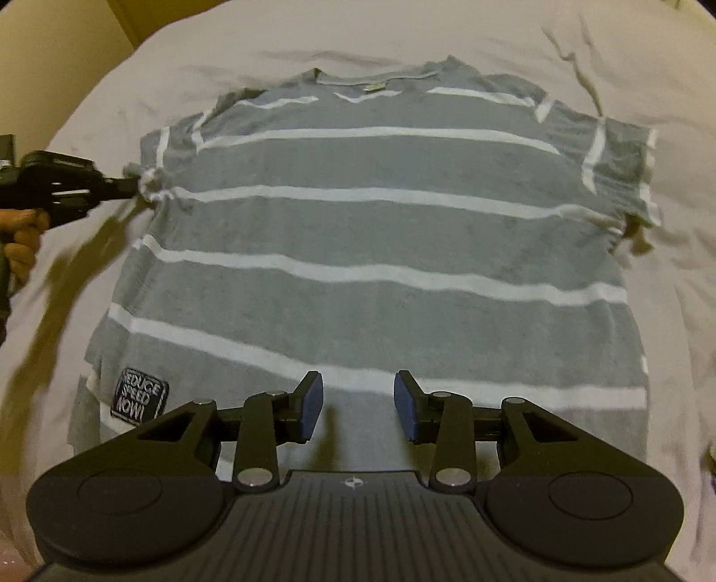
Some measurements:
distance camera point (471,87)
~304 millimetres
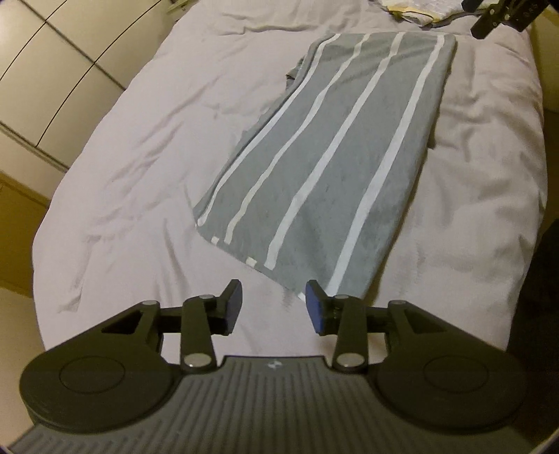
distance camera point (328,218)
~284 millimetres
